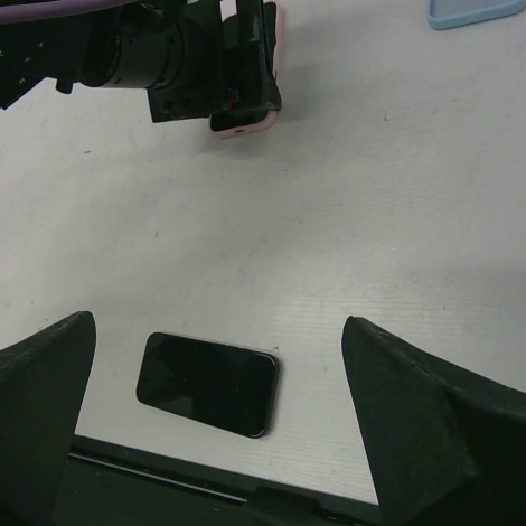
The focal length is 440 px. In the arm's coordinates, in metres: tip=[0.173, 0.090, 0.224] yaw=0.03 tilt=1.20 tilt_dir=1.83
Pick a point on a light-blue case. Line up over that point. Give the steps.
Light-blue case: pixel (442, 21)
Spot straight below the gripper: (371, 360)
Gap right in the image ≈ 0.084 m
Gap up in the image ≈ 0.277 m
Image right, in the arm's axes = (cos(yaw), sin(yaw)) = (cos(0.03), sin(0.03)) = (1.000, 0.030)
Image up, in the arm's axes = (-sin(yaw), cos(yaw)) = (-0.030, 1.000)
Move = gap right × image right + gap up × image up = 0.084 × (1.000, 0.030) + 0.277 × (-0.030, 1.000) = (0.076, 0.280) m
Goal = tip + move = (0.173, 0.090) + (0.076, 0.280) = (0.249, 0.370) m
Length of the move = √(0.076² + 0.280²) = 0.290 m
Lined up before the move (within 0.02 m)? 0.290 ≥ 0.02, so no
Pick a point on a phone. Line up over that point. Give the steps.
Phone: pixel (218, 385)
Spot straight below the gripper: (371, 360)
Gap right in the image ≈ -0.134 m
Gap up in the image ≈ -0.018 m
Image right, in the arm's axes = (cos(yaw), sin(yaw)) = (cos(0.03), sin(0.03)) = (1.000, 0.030)
Image up, in the arm's axes = (-sin(yaw), cos(yaw)) = (-0.030, 1.000)
Move = gap right × image right + gap up × image up = -0.134 × (1.000, 0.030) + (-0.018) × (-0.030, 1.000) = (-0.133, -0.022) m
Goal = tip + move = (0.173, 0.090) + (-0.133, -0.022) = (0.040, 0.068) m
Length of the move = √((-0.133)² + (-0.022)²) = 0.135 m
Lined up before the move (within 0.02 m)? 0.135 ≥ 0.02, so no
